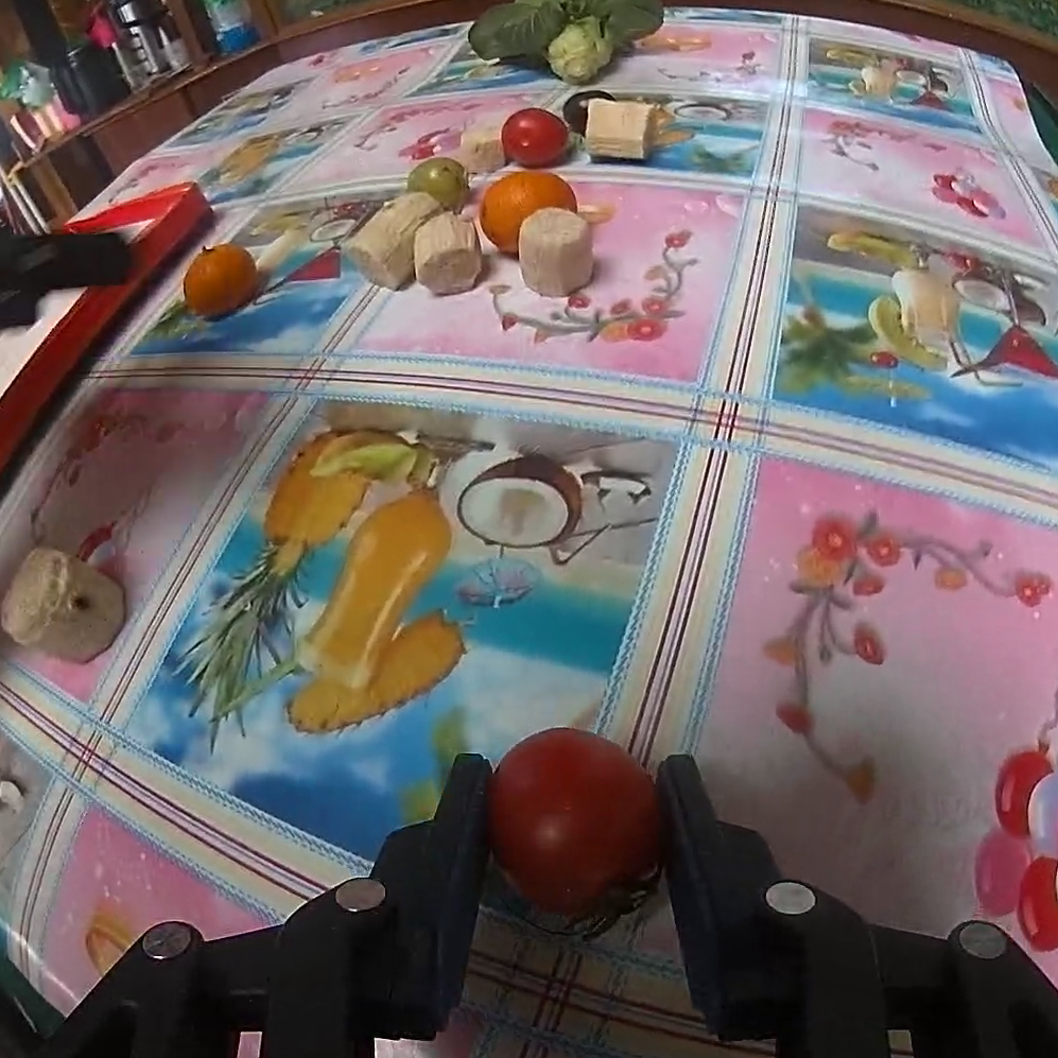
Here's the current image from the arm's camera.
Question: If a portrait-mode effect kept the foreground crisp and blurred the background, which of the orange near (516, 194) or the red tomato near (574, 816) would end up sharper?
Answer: The red tomato

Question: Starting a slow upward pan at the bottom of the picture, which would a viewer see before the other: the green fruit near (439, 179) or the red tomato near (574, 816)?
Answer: The red tomato

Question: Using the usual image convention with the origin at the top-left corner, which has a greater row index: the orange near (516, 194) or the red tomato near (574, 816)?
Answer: The red tomato

